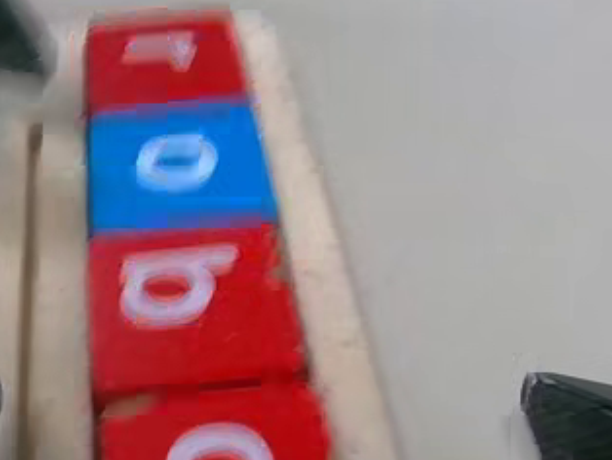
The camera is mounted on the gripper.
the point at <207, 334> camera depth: 11 cm.
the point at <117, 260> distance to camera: 12 cm.
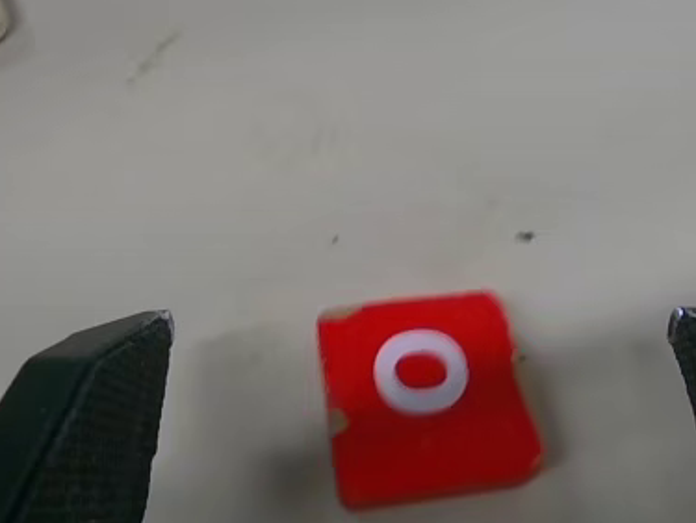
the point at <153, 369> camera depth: 9 cm.
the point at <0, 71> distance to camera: 14 cm.
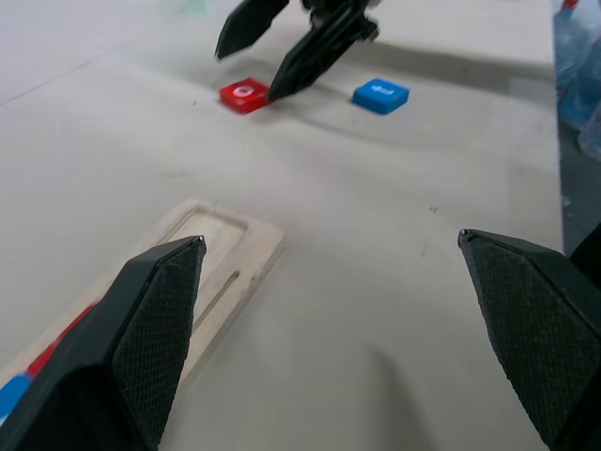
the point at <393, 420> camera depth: 12 cm.
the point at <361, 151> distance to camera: 23 cm.
